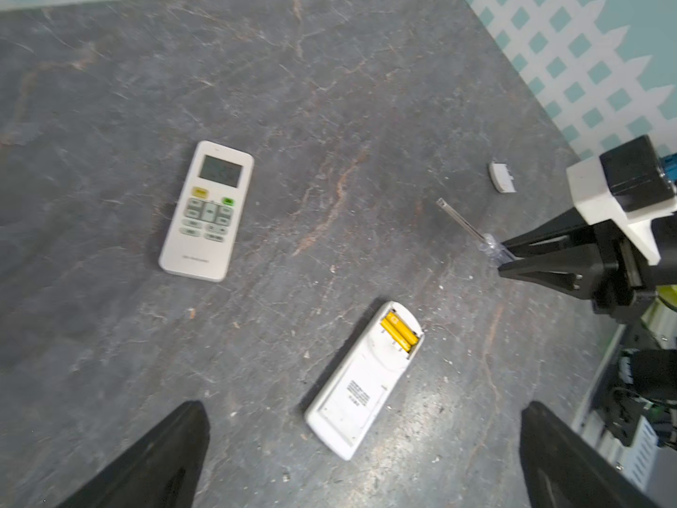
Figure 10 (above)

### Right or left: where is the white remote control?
left

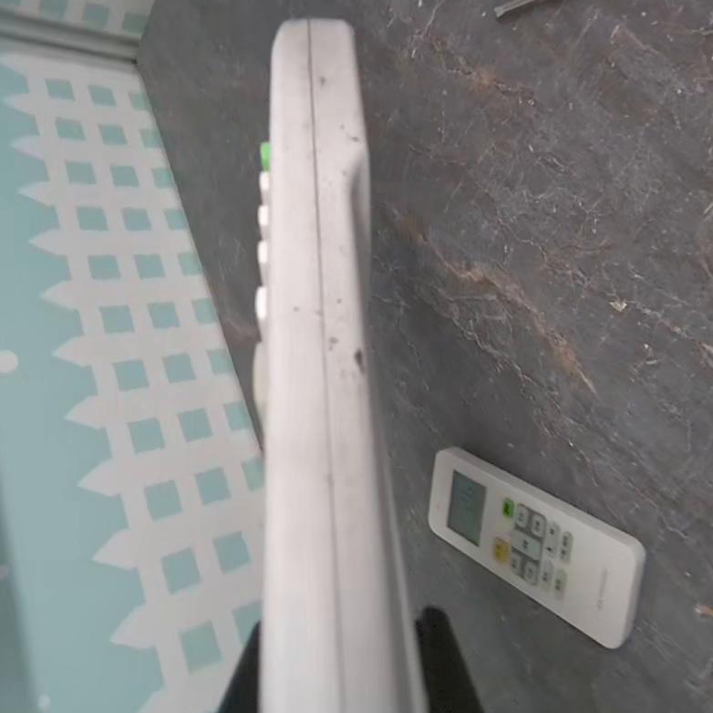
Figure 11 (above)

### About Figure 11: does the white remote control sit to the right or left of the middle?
right

